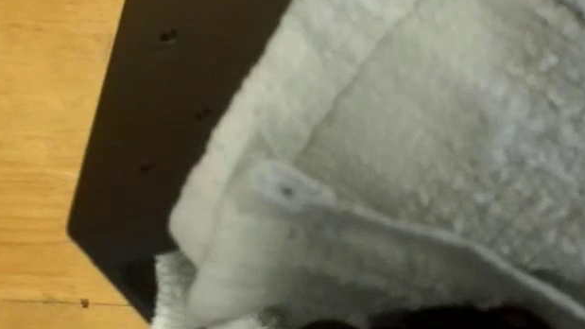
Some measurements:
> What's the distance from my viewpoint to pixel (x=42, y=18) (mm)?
Approximately 284 mm.
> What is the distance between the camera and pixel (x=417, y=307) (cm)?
Depth: 13 cm.
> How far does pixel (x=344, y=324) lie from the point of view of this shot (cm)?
Its depth is about 12 cm.
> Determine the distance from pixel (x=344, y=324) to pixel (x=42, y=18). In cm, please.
About 21 cm, straight-line.
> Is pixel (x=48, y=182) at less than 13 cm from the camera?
No.
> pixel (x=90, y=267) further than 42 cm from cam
No.
